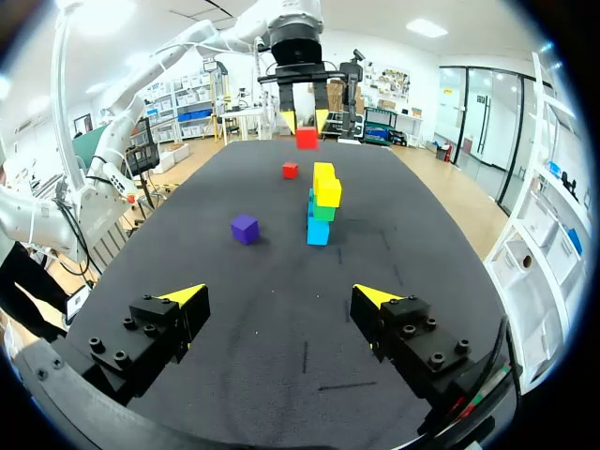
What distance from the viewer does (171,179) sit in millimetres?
2352

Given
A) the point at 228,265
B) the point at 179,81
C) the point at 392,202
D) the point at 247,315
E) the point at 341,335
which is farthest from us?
the point at 179,81

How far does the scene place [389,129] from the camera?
12.062ft

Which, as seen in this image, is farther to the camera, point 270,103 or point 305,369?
point 270,103

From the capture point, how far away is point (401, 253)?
10.69 inches

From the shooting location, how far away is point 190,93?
3.55 meters

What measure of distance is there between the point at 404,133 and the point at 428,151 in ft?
2.56

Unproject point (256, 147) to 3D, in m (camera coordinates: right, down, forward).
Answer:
(-0.115, -0.264, 0.700)

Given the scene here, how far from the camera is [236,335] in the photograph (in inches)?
7.10

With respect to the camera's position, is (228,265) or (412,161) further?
(412,161)

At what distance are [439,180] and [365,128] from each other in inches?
78.12

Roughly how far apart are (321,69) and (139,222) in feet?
6.39

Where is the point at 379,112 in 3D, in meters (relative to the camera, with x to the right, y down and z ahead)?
(2.064, -2.395, 3.643)

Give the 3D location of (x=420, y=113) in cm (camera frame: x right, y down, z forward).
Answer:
(335.8, -264.3, 364.3)

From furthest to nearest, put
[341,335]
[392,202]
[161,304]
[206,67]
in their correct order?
[206,67]
[392,202]
[341,335]
[161,304]

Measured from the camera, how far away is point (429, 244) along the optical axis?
0.930ft

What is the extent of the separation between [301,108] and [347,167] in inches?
153.74

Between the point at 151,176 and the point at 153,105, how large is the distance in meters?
3.00

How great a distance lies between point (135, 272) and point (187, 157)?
11.130ft

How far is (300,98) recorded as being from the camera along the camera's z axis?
3.66m

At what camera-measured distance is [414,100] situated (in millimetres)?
3508

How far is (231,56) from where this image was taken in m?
3.13

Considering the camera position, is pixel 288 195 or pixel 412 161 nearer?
pixel 288 195
